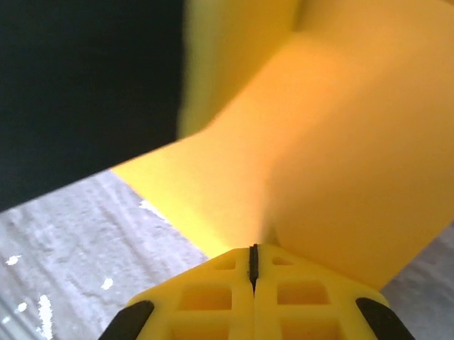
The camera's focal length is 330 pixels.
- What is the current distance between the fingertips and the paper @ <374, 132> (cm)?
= 5
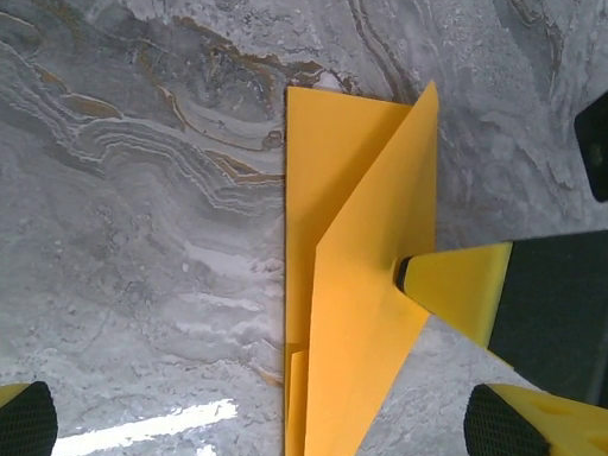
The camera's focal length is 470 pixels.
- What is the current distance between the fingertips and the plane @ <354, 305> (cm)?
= 11
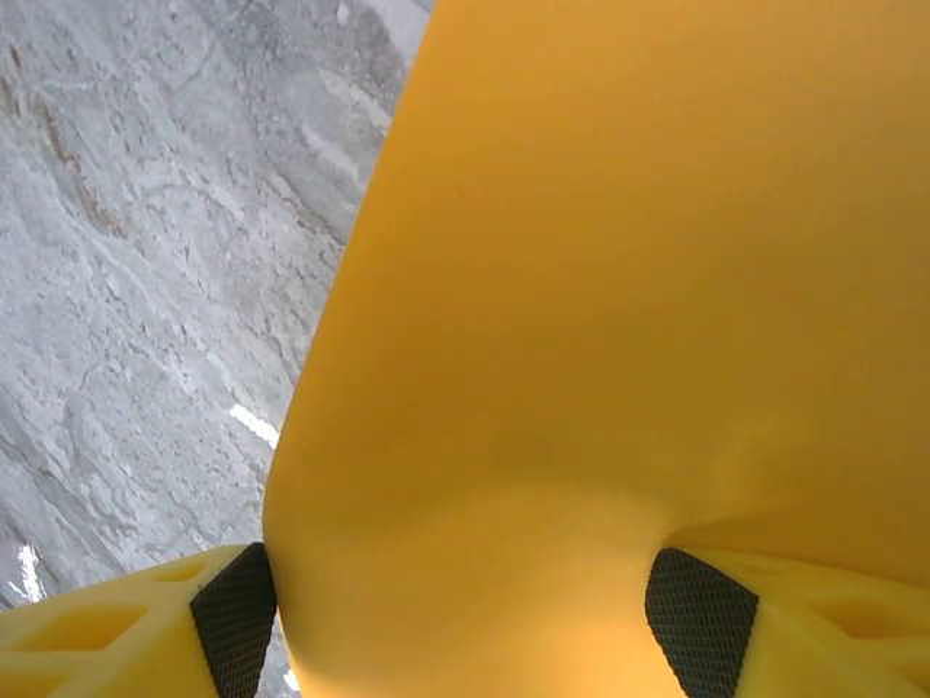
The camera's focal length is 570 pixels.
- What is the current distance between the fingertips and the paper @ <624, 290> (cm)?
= 5
